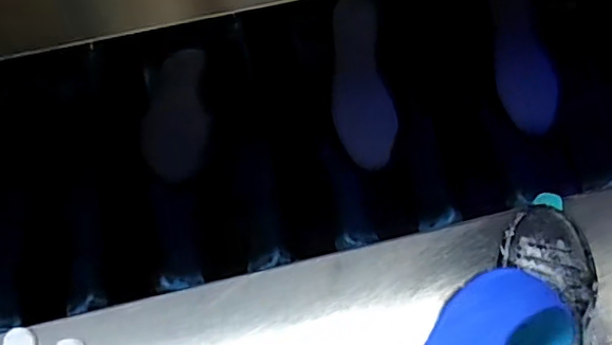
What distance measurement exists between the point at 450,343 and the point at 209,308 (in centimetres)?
33.0

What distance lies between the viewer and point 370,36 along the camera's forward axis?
71.8 centimetres

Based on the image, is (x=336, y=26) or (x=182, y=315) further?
(x=336, y=26)

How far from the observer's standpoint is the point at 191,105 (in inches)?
27.04

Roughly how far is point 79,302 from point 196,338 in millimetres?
159

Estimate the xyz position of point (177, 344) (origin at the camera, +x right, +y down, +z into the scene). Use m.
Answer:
(-0.117, 0.156, 0.547)

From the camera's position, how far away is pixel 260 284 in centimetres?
56.6

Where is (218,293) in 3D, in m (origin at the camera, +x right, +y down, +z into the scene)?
(-0.082, 0.114, 0.565)

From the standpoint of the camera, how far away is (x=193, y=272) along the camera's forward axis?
2.120ft

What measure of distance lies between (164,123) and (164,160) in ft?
0.19

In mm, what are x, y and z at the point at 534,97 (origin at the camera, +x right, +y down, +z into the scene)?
(267, -87, 686)

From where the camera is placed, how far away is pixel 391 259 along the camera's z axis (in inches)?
22.53

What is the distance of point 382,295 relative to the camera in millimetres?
551

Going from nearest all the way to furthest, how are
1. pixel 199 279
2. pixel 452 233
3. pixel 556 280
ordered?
pixel 556 280, pixel 452 233, pixel 199 279

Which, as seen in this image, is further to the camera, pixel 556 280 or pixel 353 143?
pixel 353 143

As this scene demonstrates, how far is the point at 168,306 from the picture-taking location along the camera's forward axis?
563 mm

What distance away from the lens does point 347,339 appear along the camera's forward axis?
537mm

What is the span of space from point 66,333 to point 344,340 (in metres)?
0.26

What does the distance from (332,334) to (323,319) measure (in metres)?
0.02

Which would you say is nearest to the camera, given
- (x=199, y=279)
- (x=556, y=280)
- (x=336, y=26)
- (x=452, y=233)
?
(x=556, y=280)

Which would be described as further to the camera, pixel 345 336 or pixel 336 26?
pixel 336 26

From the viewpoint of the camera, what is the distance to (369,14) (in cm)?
71.7

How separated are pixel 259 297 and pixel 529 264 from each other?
0.25 metres
